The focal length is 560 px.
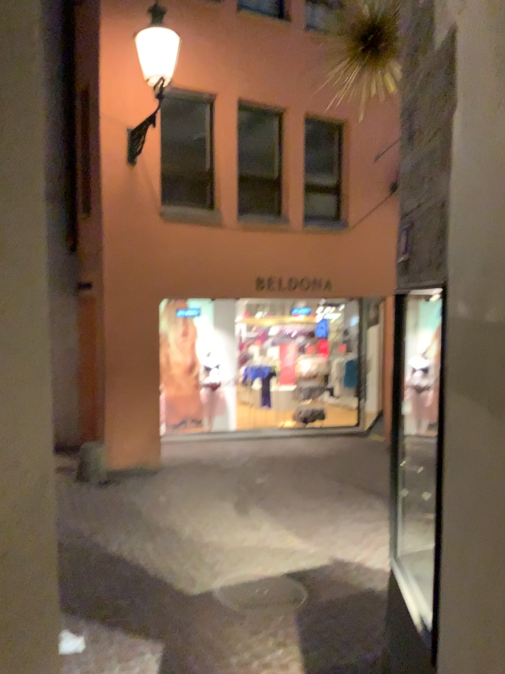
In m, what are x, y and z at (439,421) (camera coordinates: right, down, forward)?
(0.66, 0.32, 1.97)

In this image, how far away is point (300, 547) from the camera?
4.93 metres

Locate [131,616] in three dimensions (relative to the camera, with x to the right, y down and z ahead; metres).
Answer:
(-0.79, 1.88, 3.69)

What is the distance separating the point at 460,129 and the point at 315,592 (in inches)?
140

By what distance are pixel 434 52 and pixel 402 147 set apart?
0.48 metres

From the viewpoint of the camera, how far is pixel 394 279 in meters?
2.71

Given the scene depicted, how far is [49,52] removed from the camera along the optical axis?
172 cm

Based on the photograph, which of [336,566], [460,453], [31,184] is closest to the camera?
[31,184]

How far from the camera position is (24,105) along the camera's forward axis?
1.56m

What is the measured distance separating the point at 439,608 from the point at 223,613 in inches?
89.8

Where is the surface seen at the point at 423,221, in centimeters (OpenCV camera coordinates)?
(75, -47, 245)

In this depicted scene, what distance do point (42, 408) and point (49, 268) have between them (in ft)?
1.40

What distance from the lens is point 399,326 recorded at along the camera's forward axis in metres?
2.89

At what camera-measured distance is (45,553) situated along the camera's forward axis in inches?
67.4

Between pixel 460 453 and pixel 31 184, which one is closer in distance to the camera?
pixel 31 184

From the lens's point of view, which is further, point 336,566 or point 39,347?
point 336,566

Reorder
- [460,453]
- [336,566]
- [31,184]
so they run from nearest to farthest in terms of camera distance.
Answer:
1. [31,184]
2. [460,453]
3. [336,566]

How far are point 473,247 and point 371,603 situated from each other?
10.4 ft

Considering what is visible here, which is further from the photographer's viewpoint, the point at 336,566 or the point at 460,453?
the point at 336,566

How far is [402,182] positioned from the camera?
261cm

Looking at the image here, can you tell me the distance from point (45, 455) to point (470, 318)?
1.40m

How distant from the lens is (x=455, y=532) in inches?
71.5

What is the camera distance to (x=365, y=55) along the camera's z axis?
154 inches
